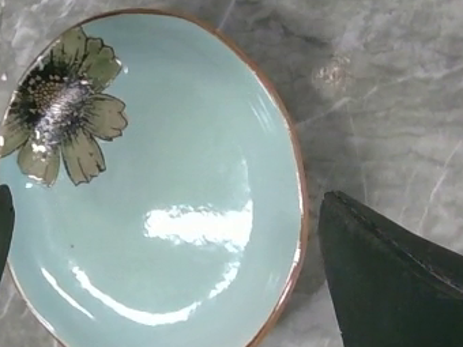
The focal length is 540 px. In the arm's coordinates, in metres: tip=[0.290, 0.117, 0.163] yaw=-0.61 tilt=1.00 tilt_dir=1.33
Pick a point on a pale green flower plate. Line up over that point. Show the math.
Pale green flower plate: at (150, 165)
Where the gripper would land: (286, 181)
Gap right in the image ≈ -0.082 m
Gap up in the image ≈ 0.006 m
Image right, in the arm's axes = (cos(yaw), sin(yaw)) = (cos(-0.61), sin(-0.61)) = (0.820, -0.573)
Image up, in the arm's axes = (-sin(yaw), cos(yaw)) = (0.573, 0.820)
Move = gap right · image right + gap up · image up = -0.082 · (0.820, -0.573) + 0.006 · (0.573, 0.820) = (-0.064, 0.052) m
Goal = tip + move = (0.290, 0.117) + (-0.064, 0.052) = (0.226, 0.169) m
Length of the move = √((-0.064)² + 0.052²) = 0.082 m
Lined up before moving (within 0.02 m)? 0.082 ≥ 0.02, so no
